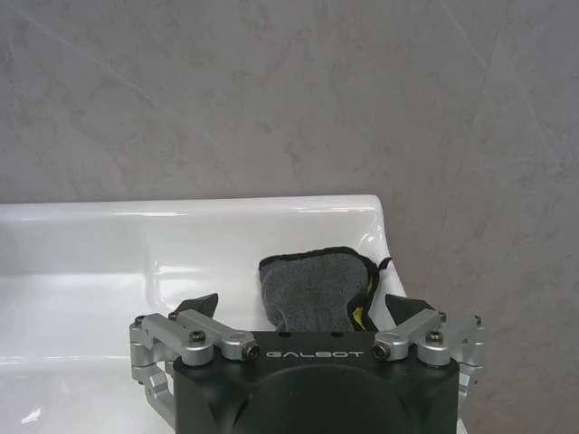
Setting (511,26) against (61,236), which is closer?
(511,26)

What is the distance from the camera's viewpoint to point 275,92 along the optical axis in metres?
0.29

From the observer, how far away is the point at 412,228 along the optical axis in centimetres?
37.7

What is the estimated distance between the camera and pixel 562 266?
1.374 feet

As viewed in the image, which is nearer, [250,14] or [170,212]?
[250,14]

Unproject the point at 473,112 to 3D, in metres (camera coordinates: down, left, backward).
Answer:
(-0.094, -0.166, -0.307)

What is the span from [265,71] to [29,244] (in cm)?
27.0

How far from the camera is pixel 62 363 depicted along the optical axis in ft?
0.92

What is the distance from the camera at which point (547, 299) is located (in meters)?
0.45

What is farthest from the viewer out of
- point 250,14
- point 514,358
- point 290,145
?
point 514,358

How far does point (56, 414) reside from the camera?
262mm

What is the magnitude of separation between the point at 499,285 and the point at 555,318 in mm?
118

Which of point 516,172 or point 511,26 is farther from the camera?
point 516,172

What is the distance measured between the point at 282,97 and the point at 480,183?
0.22m

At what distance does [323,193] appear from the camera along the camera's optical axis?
0.34 meters

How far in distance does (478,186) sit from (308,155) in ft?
0.58

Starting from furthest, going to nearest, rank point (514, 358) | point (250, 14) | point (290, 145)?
1. point (514, 358)
2. point (290, 145)
3. point (250, 14)

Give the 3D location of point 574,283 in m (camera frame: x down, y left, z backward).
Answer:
(0.079, -0.359, -0.435)

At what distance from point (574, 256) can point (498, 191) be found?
0.15 m

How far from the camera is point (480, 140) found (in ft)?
1.06

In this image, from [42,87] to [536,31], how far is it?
0.38m

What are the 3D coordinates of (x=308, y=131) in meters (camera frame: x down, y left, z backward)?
(-0.076, -0.022, -0.307)

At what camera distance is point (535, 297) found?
448mm
